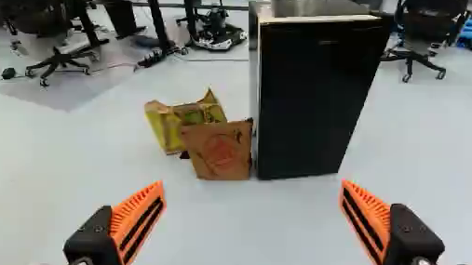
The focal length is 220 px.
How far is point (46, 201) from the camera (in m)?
1.115
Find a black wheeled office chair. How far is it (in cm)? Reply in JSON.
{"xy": [32, 3], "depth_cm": 178.7}
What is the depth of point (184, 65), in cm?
236.9
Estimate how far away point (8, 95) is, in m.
1.952
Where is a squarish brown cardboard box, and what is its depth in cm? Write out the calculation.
Position in the image: (221, 151)
Endpoints: (189, 154), (250, 149)
Size in pixels = √((250 - 189)² + (154 - 149)²) = 61 px
Physical size ≈ 31.8 cm
Distance from the camera = focal length · physical size / size in pixels = 220 · 31.8 / 61 = 114.7 cm
